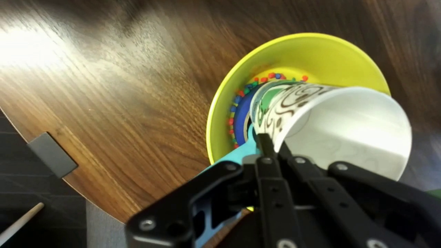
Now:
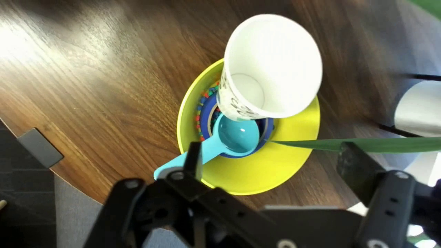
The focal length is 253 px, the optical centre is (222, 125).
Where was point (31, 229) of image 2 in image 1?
[65, 232]
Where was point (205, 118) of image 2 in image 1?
[240, 122]
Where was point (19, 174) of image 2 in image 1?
[54, 178]
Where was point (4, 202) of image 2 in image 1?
[42, 204]
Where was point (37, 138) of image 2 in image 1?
[49, 144]
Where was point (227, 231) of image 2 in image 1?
on the gripper
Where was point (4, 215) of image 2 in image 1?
[40, 218]
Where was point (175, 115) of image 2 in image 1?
[204, 118]
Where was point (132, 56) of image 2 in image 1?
[154, 47]
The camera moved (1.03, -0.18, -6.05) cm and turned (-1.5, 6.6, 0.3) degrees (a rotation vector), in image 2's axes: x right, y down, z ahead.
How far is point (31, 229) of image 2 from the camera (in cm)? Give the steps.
Same point in image 1: (65, 232)
Lens distortion: small
Without the rotation = (65, 232) rotated by (1.5, -6.6, -0.3) degrees = (24, 234)
Shift in x = 24 - 31 = -7 px, too small to triangulate
Depth by eye ≈ 128.2 cm
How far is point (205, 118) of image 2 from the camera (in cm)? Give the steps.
Same point in image 1: (240, 122)
Lens distortion: small
Without the rotation = (240, 122) rotated by (1.5, -6.6, -0.3) degrees = (211, 115)
Shift in x = 211 - 205 = 6 px, too small to triangulate
Depth by eye ≈ 31.2 cm
